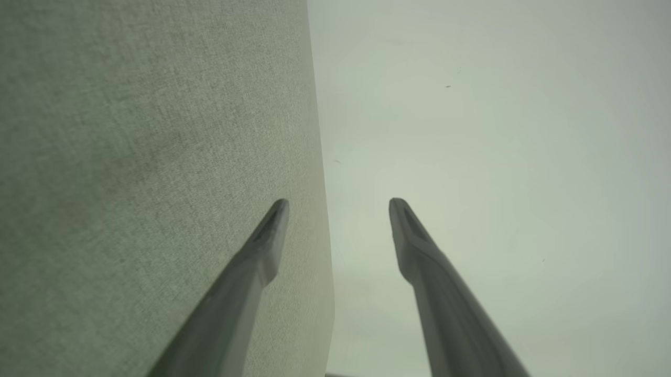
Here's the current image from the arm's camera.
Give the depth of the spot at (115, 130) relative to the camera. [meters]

The distance from the camera to the spot at (115, 130) is 0.101 m.

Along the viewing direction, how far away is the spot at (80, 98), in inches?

The spot at (80, 98) sits 3.5 in from the camera.

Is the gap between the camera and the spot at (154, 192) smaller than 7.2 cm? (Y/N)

N

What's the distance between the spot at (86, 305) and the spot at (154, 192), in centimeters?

A string stretched from the spot at (86, 305) to the spot at (154, 192) would measure 5.4 cm.

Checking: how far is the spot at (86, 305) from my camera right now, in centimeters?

In camera coordinates, the spot at (86, 305) has a depth of 9.6 cm.

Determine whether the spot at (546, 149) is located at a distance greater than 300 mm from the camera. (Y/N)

Y

